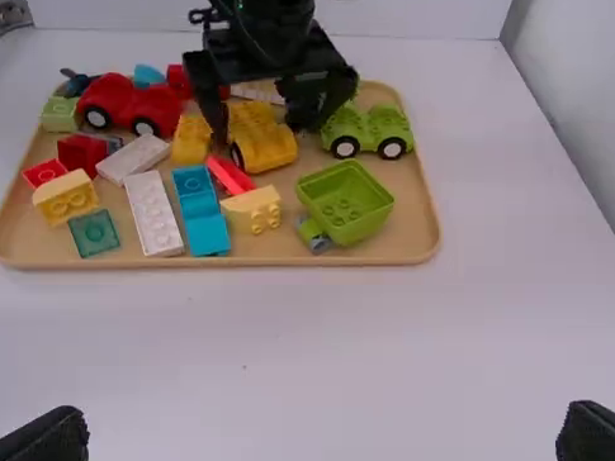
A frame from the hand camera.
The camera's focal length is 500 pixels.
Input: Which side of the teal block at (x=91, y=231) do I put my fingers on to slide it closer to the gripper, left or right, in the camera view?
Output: left
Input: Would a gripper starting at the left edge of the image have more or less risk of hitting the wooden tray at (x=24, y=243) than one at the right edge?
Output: more
